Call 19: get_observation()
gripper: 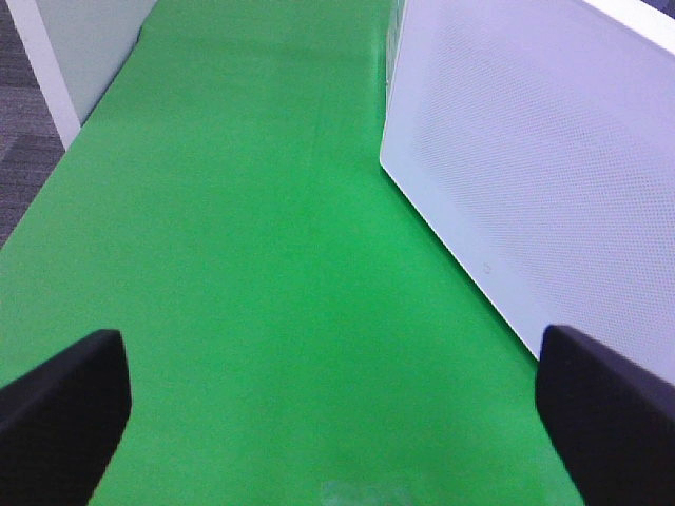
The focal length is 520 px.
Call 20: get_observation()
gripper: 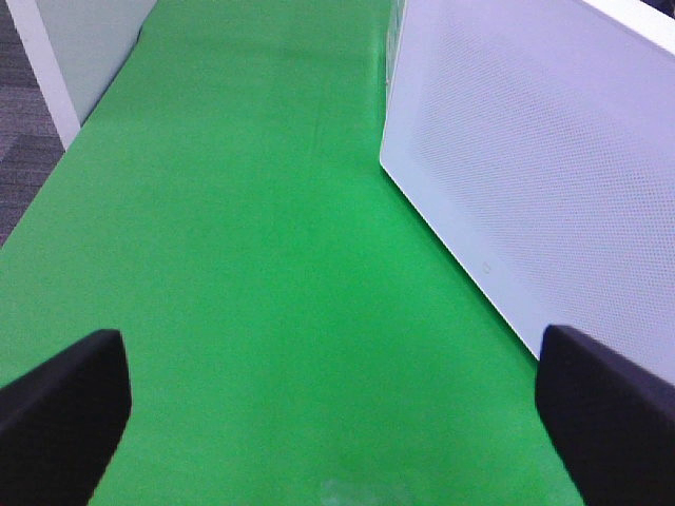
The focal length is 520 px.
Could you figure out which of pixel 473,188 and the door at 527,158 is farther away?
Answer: pixel 473,188
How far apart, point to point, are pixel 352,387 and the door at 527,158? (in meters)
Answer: 0.204
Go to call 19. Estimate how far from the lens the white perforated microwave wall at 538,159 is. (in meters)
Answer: 0.332
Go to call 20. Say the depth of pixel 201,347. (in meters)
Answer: 0.406
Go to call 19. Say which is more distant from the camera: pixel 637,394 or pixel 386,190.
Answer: pixel 386,190
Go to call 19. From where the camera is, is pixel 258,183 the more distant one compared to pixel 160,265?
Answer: yes
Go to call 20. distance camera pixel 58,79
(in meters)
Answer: 0.544
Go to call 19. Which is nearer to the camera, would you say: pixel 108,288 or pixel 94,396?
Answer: pixel 94,396
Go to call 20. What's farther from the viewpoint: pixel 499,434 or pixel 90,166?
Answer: pixel 90,166
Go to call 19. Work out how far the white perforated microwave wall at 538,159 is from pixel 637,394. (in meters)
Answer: 0.267
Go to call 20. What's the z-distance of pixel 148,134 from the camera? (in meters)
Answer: 0.578
